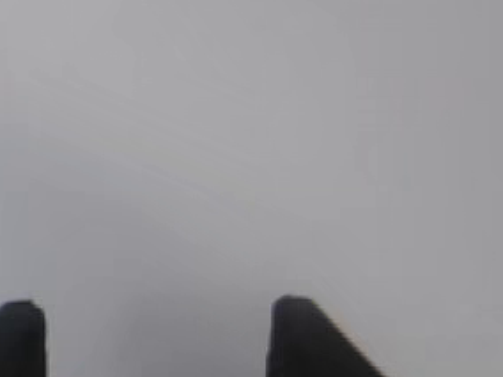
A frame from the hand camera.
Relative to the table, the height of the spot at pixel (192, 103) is 0.000m.
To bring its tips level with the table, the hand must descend 0.238m.
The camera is 0.356m above the table.
